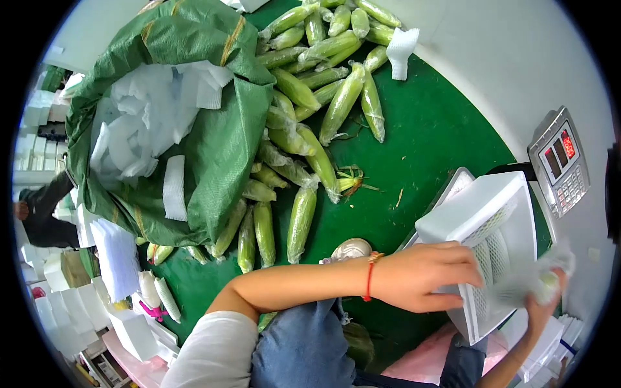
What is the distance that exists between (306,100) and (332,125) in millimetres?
106

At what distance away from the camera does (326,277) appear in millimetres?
217

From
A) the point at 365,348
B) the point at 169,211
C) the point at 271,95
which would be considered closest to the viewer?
the point at 271,95

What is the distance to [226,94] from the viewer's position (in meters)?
0.435

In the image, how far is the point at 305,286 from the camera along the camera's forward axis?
217 mm

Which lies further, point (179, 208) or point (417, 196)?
point (417, 196)

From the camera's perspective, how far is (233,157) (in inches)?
14.78

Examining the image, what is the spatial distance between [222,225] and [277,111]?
0.303 m

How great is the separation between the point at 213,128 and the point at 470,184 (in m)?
0.714

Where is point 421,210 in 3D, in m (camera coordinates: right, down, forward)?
(0.312, 0.050, 0.539)

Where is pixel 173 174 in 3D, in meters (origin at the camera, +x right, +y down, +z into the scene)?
(-0.429, -0.058, 0.482)

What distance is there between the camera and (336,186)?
0.537 metres

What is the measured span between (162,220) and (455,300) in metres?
0.645

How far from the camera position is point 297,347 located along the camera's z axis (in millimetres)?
158

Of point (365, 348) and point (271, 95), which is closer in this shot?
point (271, 95)

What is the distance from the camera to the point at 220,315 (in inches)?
7.35

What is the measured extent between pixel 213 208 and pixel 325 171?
0.964ft

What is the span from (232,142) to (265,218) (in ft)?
0.811

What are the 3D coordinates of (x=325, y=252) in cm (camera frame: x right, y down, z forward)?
(2.3, 17.2, 57.0)

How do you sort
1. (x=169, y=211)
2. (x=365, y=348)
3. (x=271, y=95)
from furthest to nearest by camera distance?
(x=169, y=211) > (x=365, y=348) > (x=271, y=95)

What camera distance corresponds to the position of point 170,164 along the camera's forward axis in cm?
49.0

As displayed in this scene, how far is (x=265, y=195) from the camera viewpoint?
508 millimetres
